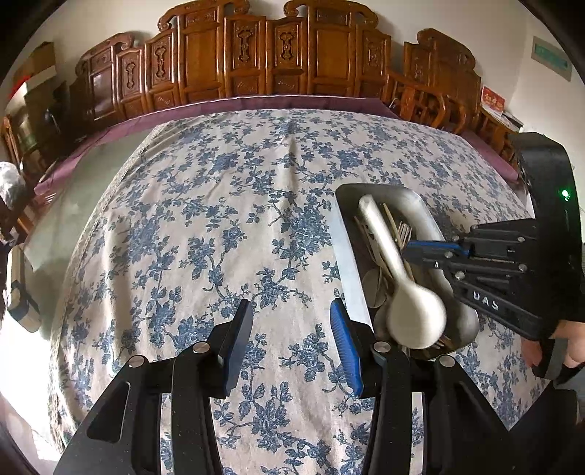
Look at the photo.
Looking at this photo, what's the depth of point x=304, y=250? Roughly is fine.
27 centimeters

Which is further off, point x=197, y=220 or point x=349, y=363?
point x=197, y=220

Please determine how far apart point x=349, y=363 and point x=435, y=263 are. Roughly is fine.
12 centimeters

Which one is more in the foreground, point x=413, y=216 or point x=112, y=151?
point x=413, y=216

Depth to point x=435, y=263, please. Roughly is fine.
15 centimeters

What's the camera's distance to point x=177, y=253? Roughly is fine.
25 centimeters

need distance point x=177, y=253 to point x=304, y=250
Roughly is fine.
16 centimeters

